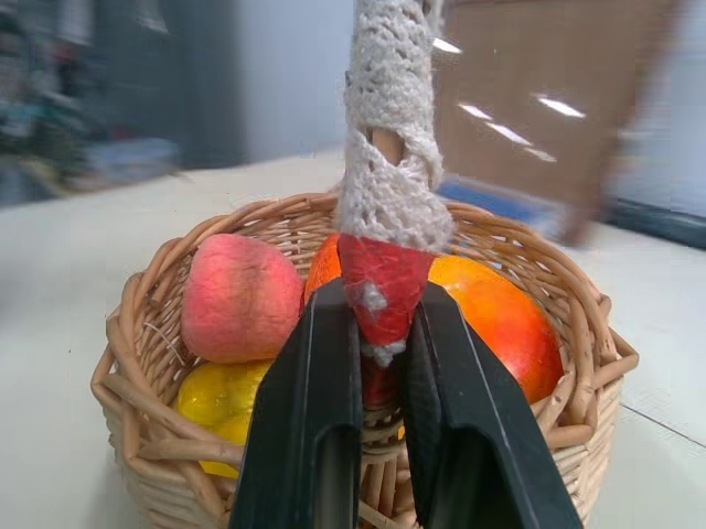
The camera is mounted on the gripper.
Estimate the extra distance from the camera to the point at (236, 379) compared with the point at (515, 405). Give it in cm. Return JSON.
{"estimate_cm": 13.1}
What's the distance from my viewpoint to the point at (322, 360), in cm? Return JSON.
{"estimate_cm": 6.1}
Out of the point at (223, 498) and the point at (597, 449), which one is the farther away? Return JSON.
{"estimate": "point at (597, 449)"}
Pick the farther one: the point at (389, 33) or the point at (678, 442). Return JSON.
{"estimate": "point at (678, 442)"}
